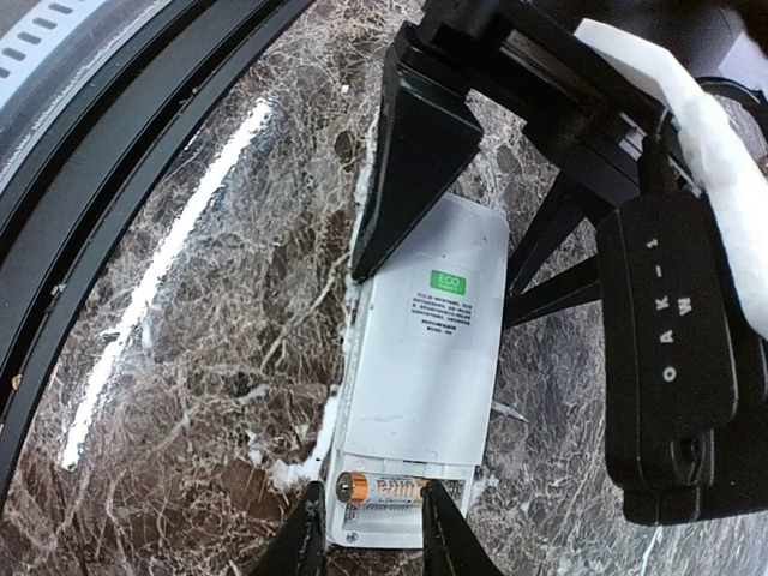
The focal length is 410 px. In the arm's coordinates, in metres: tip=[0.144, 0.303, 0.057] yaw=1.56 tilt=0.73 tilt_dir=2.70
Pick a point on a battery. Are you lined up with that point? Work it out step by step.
Battery: pixel (355, 489)
Where the gripper would land, going straight down: (337, 469)
Error right in the picture ≈ 0.005 m
Error up in the picture ≈ -0.006 m
Picture right, in the arm's axes = (cos(yaw), sin(yaw)) = (cos(1.56), sin(1.56)) = (0.011, 1.000)
Picture up, in the arm's axes = (-sin(yaw), cos(yaw)) = (-1.000, 0.011)
Move = error right × picture right + error up × picture up = 0.005 × (0.011, 1.000) + (-0.006) × (-1.000, 0.011) = (0.006, 0.005) m
Target = tip + move = (0.144, 0.303) + (0.006, 0.005) = (0.150, 0.308) m
Length of the move = √(0.006² + 0.005²) = 0.008 m
Lined up (within 0.02 m)? 0.008 < 0.02, so yes
